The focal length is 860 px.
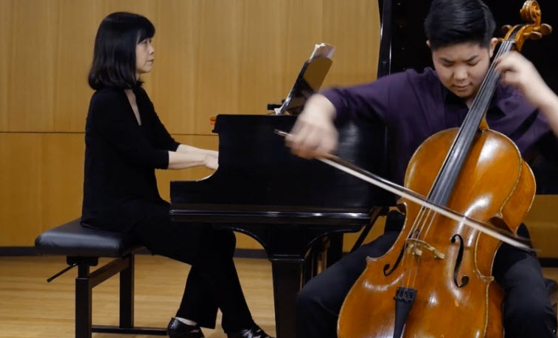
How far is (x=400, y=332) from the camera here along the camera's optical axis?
61.3 inches

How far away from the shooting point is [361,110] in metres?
2.08

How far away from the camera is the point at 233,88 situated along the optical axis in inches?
184

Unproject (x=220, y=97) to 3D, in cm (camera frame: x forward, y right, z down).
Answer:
(469, -32, -38)

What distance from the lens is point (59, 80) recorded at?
4.68 m

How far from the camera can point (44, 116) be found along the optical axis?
4.69m

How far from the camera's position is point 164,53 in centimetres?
468

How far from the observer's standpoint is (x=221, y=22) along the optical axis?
466 centimetres

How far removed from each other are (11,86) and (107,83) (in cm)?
189

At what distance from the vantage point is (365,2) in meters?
4.58

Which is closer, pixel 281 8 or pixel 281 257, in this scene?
pixel 281 257

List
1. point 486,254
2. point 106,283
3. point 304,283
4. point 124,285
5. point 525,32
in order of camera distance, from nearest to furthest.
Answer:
point 486,254 → point 525,32 → point 304,283 → point 124,285 → point 106,283

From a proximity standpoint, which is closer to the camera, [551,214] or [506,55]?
[506,55]

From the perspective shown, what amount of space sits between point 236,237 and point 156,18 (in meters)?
1.26

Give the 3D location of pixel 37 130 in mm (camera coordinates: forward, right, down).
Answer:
(4691, -1300, -208)

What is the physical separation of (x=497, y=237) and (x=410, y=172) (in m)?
0.30

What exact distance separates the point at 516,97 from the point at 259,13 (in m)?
2.82

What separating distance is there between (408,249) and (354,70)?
9.82ft

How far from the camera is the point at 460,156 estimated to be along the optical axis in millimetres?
1769

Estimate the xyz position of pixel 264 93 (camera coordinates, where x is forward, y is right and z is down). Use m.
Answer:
(4.67, -0.08, -0.41)

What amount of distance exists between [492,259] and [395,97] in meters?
0.52

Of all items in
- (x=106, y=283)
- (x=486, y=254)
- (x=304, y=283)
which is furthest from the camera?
(x=106, y=283)

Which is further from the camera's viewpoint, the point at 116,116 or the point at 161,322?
the point at 161,322
